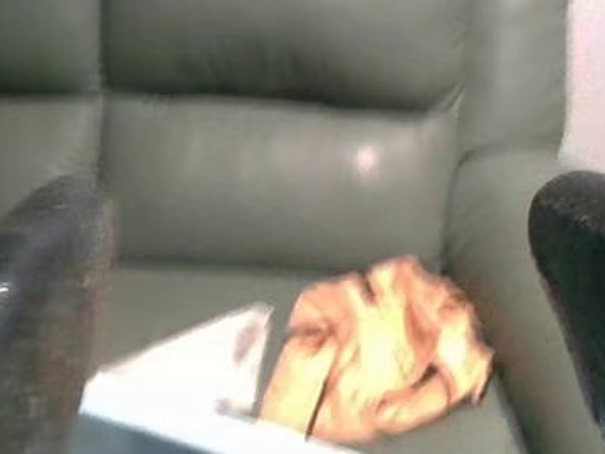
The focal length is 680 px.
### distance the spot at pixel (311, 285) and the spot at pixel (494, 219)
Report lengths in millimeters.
256 millimeters

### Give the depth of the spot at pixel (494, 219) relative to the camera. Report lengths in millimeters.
890 millimeters

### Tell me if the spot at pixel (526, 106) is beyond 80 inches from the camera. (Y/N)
N

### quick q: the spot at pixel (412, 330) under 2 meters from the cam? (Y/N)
Y

